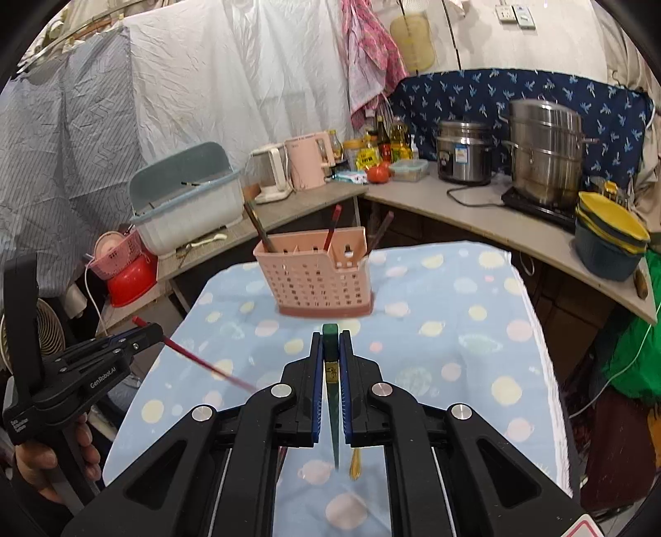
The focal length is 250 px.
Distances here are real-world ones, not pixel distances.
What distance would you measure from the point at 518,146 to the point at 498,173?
21.54 inches

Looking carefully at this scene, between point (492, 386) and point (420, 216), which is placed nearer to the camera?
point (492, 386)

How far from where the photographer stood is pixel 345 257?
457 millimetres

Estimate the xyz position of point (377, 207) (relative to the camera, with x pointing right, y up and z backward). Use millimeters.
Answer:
(199, 312, -1089)

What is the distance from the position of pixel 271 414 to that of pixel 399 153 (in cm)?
129.4

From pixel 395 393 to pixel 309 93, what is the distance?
4.401ft

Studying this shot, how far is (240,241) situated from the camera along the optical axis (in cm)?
74.2

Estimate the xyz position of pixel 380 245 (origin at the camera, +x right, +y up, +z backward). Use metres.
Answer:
(0.230, 0.156, -1.210)

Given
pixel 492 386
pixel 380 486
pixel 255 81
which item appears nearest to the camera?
pixel 380 486

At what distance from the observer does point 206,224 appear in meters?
0.77

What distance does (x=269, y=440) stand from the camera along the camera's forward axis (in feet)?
0.18

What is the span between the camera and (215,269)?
77.6 centimetres

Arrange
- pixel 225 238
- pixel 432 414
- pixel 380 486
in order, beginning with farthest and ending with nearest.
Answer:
pixel 225 238
pixel 380 486
pixel 432 414

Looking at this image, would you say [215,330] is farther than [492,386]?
Yes

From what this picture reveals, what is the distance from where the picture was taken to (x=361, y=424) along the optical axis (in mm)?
66

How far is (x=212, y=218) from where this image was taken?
772 mm

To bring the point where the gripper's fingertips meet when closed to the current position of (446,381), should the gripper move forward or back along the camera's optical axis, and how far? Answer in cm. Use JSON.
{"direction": "forward", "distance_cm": 18.2}

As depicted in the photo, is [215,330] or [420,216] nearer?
[215,330]

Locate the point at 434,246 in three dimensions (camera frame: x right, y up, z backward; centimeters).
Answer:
(23.9, 7.4, -56.7)

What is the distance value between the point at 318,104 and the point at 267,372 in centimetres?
122.5

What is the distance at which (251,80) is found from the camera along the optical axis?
2.786 ft

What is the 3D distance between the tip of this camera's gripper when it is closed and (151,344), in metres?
0.17

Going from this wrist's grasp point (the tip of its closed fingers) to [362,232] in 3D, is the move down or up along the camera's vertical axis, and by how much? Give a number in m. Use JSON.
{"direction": "up", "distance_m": 0.111}

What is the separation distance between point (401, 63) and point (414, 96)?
214mm

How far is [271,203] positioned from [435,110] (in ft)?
3.21

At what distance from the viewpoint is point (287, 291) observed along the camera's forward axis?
1.517 feet

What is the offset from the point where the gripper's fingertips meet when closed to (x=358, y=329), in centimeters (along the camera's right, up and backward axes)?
(4.3, -5.2, -30.3)
